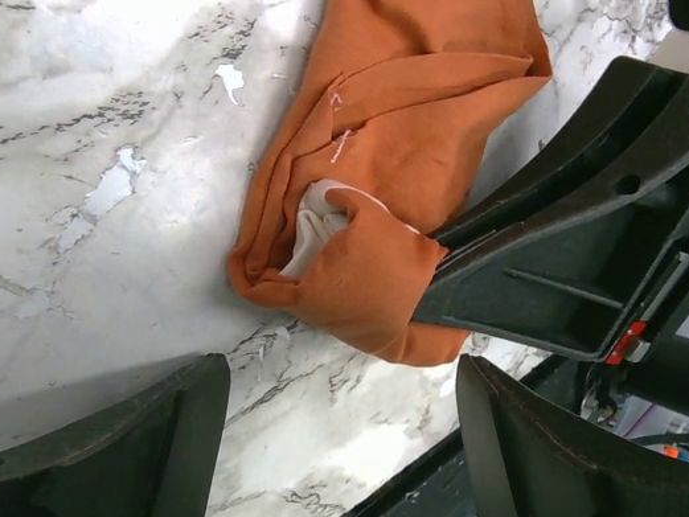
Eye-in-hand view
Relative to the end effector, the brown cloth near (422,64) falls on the right.
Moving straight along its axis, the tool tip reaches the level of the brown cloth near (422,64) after 74 mm.
